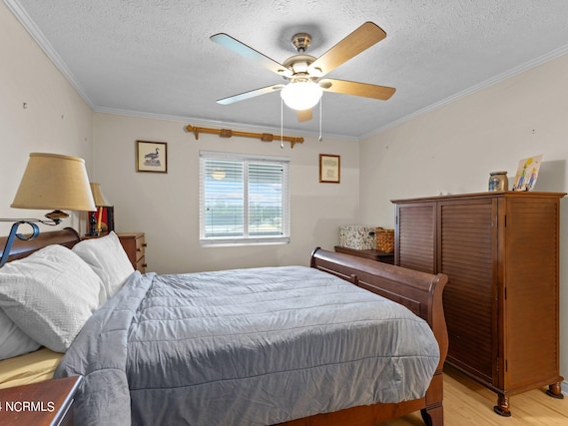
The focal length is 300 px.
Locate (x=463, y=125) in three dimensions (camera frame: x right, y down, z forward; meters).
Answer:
(1.75, -0.86, 2.97)

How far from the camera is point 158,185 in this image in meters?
3.65

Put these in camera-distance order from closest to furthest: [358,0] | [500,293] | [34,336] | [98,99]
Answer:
1. [34,336]
2. [358,0]
3. [500,293]
4. [98,99]

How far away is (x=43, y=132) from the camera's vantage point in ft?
7.10

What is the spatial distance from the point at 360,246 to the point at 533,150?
2.05m

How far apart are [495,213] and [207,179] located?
10.0ft

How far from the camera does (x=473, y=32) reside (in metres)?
1.99

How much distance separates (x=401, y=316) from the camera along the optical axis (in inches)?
65.5

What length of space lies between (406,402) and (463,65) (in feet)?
8.07

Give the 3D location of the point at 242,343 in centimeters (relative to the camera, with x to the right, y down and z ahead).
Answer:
(-19, 60, 140)

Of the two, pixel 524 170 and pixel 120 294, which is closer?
pixel 120 294

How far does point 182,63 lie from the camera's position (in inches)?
94.4

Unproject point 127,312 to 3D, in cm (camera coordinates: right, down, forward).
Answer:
(-76, 49, 149)

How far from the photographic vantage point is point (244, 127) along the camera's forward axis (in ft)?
13.1

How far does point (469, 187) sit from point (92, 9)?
10.7ft

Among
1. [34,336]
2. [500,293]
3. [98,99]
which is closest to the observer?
[34,336]

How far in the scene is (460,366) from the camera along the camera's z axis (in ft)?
7.65

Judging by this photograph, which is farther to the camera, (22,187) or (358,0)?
(358,0)

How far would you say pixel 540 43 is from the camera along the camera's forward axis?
210 cm

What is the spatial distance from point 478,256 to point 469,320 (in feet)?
1.62

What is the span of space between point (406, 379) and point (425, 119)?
2.82 m

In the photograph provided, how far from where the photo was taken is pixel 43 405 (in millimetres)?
783

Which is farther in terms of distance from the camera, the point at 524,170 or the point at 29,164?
the point at 524,170
